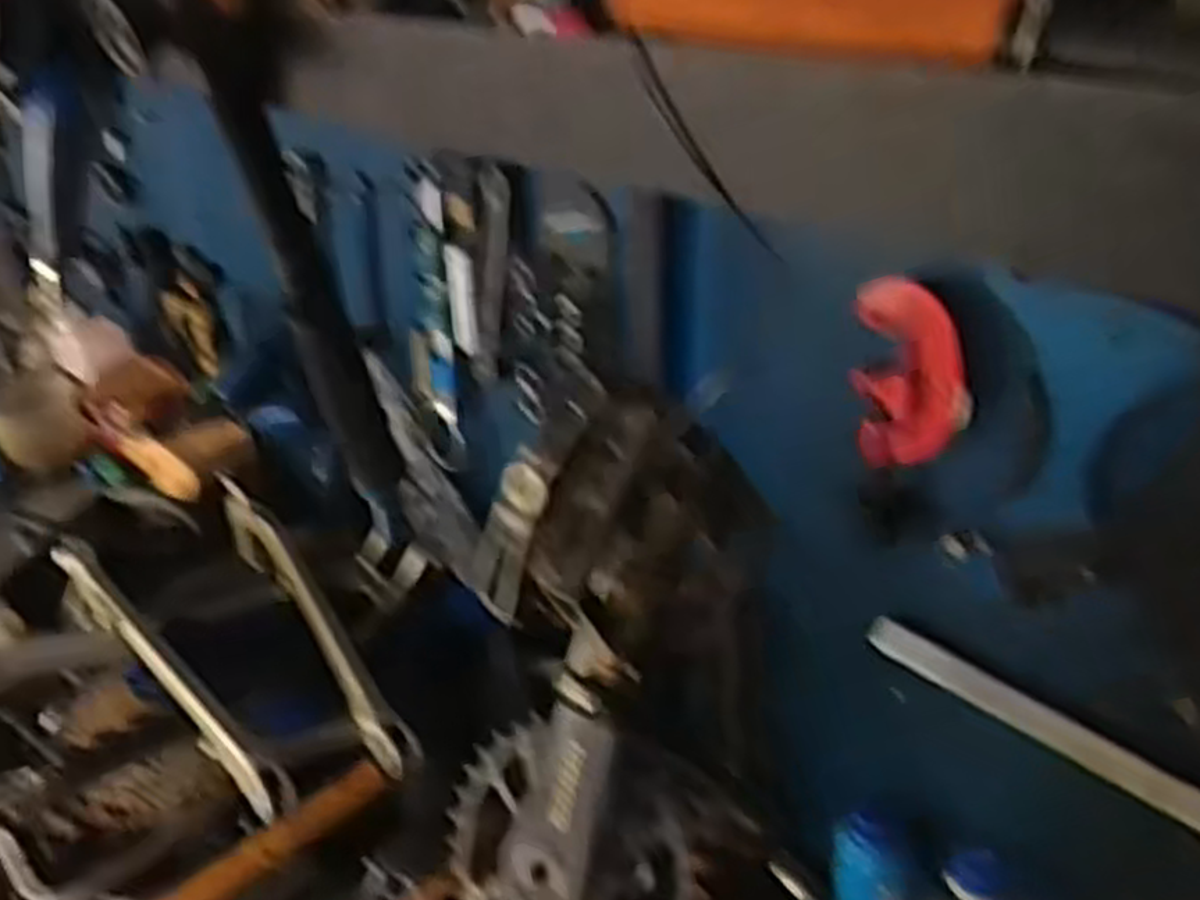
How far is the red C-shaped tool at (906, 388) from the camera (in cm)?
56.3
